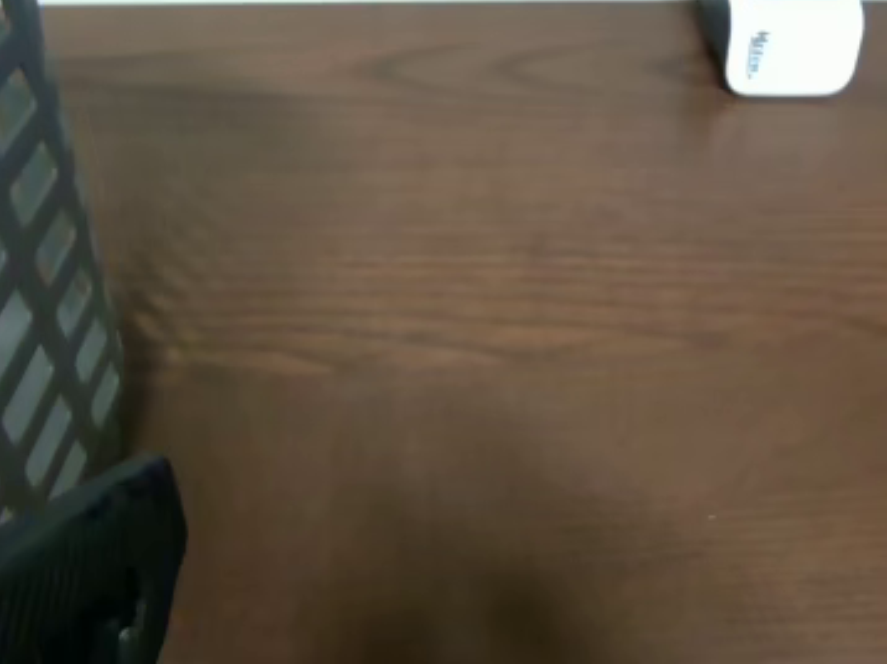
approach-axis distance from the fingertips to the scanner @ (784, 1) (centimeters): 42.7
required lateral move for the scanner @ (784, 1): right
